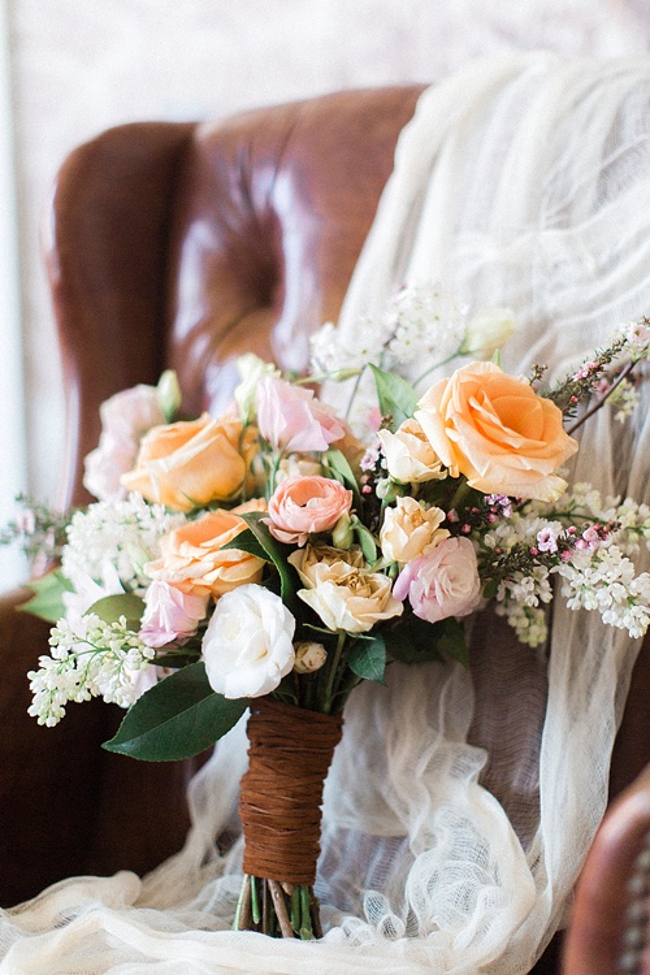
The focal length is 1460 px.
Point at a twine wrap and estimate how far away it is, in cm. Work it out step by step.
Location: (285, 789)
Opposite edges: (277, 879), (291, 706)
Size in the image = sqrt((291 - 277)**2 + (879 - 706)**2) = 174 px
True size ~ 10.2 cm
Depth = focal length * true size / size in the image = 1460 * 10.2 / 174 = 85.6 cm
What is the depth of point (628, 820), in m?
0.631
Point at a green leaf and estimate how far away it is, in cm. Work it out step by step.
Location: (176, 718)
Opposite edges: (105, 748), (245, 698)
Size in the image = sqrt((245 - 105)**2 + (748 - 698)**2) = 149 px
True size ~ 8.2 cm
Depth = focal length * true size / size in the image = 1460 * 8.2 / 149 = 80.3 cm
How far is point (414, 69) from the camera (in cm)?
123.8
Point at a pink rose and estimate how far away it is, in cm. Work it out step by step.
Location: (120, 440)
Opposite edges: (95, 497), (143, 385)
Size in the image = sqrt((143 - 95)**2 + (497 - 385)**2) = 122 px
True size ~ 8.3 cm
Depth = focal length * true size / size in the image = 1460 * 8.3 / 122 = 99.3 cm
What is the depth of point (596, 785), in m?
0.856
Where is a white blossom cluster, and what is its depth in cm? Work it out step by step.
Location: (397, 334)
Opposite edges: (312, 359), (464, 313)
Size in the image = sqrt((464 - 312)**2 + (359 - 313)**2) = 159 px
True size ~ 9.9 cm
Depth = focal length * true size / size in the image = 1460 * 9.9 / 159 = 90.9 cm
